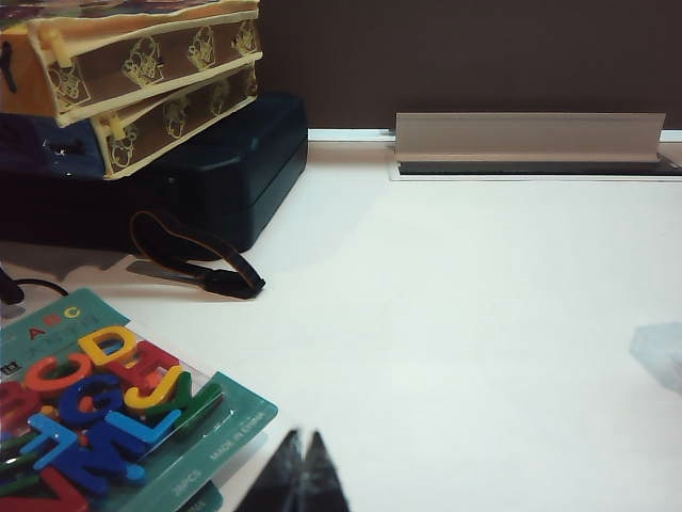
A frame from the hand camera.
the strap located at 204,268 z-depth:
0.41 m
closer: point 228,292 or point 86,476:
point 86,476
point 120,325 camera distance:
0.31 m
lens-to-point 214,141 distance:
0.44 m
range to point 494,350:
0.34 m
